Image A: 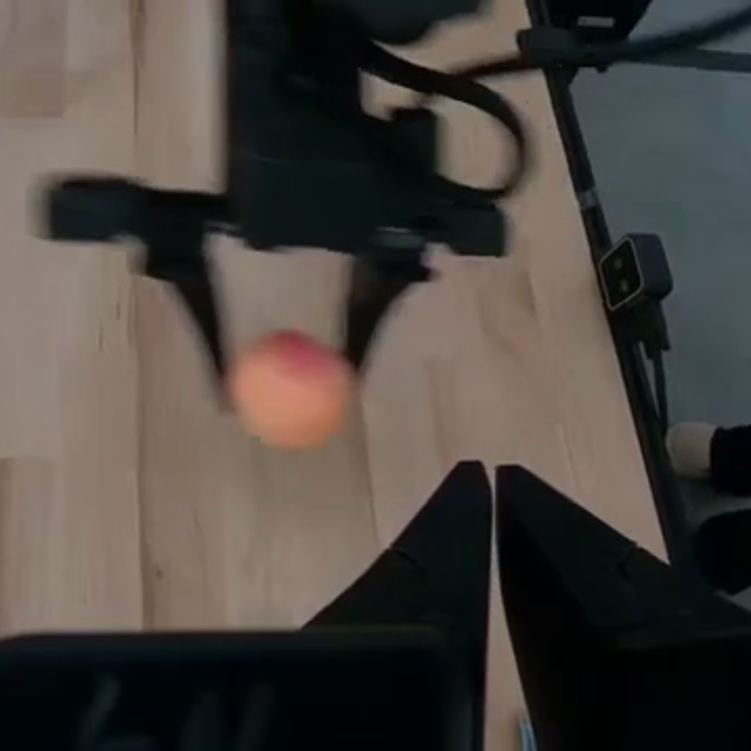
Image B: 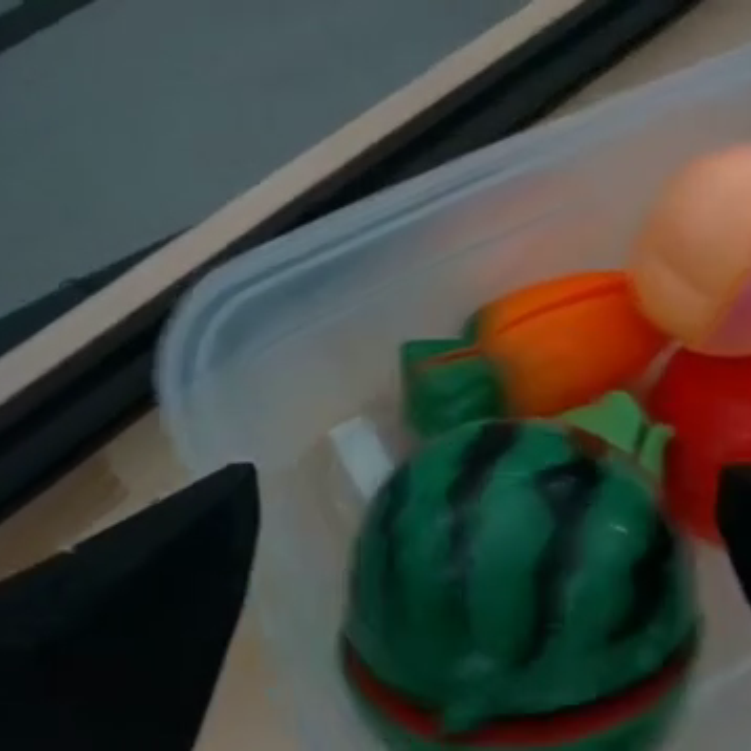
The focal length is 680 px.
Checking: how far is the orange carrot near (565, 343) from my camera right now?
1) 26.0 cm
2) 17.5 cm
2

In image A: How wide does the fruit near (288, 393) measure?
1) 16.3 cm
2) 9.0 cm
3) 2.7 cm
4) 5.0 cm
4

